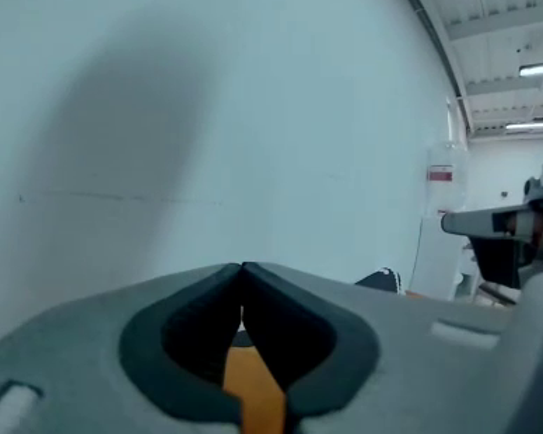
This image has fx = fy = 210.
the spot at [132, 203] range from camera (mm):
285
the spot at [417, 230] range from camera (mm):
1251
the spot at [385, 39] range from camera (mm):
741
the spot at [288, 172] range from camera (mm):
469
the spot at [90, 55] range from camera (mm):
183
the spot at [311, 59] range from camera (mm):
454
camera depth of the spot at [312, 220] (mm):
552
